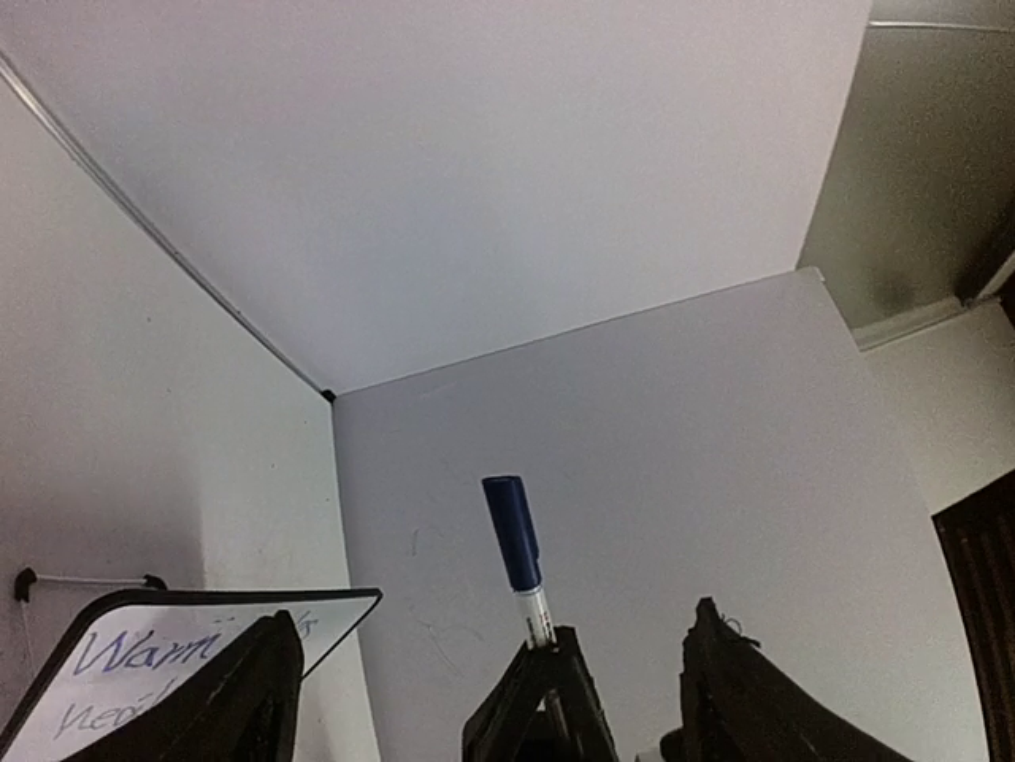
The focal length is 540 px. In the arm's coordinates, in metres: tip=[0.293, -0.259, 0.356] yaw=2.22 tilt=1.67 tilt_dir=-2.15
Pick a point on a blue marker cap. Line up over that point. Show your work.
Blue marker cap: at (505, 491)
Spot straight below the gripper: left of the picture
Gap right in the picture ≈ -0.008 m, after correcting for the viewing angle (in raw pixels, the point is right of the landing spot)
Gap up in the picture ≈ 0.072 m
Picture right, in the arm's axes = (cos(yaw), sin(yaw)) = (cos(2.22), sin(2.22)) = (-0.605, 0.797)
Picture up, in the arm's axes = (-sin(yaw), cos(yaw)) = (-0.797, -0.605)
Move = gap right * picture right + gap up * picture up = -0.008 * (-0.605, 0.797) + 0.072 * (-0.797, -0.605) = (-0.053, -0.050) m
Target = tip + move = (0.293, -0.259) + (-0.053, -0.050) = (0.240, -0.309) m
Length of the move = sqrt((-0.053)^2 + (-0.050)^2) = 0.073 m
Lined up before moving (within 0.02 m)? 0.073 >= 0.02, so no
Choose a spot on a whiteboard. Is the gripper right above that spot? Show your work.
Whiteboard: at (135, 643)
Spot straight below the gripper: left of the picture
Gap right in the picture ≈ 0.031 m
Gap up in the picture ≈ 0.086 m
Picture right, in the arm's axes = (cos(yaw), sin(yaw)) = (cos(2.22), sin(2.22)) = (-0.605, 0.797)
Picture up, in the arm's axes = (-sin(yaw), cos(yaw)) = (-0.797, -0.605)
Move = gap right * picture right + gap up * picture up = 0.031 * (-0.605, 0.797) + 0.086 * (-0.797, -0.605) = (-0.087, -0.027) m
Target = tip + move = (0.293, -0.259) + (-0.087, -0.027) = (0.206, -0.286) m
Length of the move = sqrt((-0.087)^2 + (-0.027)^2) = 0.091 m
Lined up (within 0.02 m)? 0.091 >= 0.02, so no
